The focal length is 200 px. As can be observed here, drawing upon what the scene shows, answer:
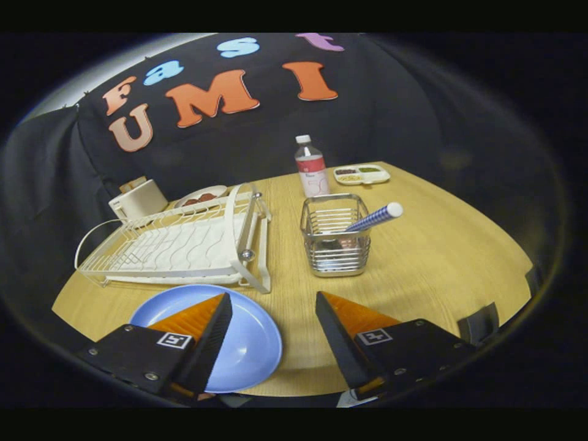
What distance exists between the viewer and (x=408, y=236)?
0.29m

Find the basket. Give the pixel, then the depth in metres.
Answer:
[336,242], 0.207 metres

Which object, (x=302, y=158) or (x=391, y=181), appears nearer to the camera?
(x=302, y=158)

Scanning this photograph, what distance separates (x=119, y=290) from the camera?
0.831ft

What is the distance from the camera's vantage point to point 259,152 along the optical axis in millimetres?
702

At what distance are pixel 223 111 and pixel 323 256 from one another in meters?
0.74

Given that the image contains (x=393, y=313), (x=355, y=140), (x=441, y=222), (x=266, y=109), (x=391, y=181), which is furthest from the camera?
(x=355, y=140)

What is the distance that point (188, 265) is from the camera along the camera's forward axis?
0.30 metres

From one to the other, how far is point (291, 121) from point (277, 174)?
288mm

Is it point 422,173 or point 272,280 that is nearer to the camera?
point 272,280

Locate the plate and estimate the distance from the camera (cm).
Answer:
[250,343], 15.4 cm

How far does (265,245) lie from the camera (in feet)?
1.03

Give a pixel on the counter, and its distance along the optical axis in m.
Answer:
[419, 256], 0.239 m

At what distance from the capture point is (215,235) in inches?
15.01

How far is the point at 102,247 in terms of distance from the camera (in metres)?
0.30

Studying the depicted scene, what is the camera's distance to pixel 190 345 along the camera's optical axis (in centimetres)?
5.3

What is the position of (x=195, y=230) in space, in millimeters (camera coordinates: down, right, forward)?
(28, -215, 412)

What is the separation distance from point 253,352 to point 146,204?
25.97 inches

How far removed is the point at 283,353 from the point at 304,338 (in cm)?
3.0

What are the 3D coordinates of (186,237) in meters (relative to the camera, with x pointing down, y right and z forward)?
(0.046, -0.228, 0.391)
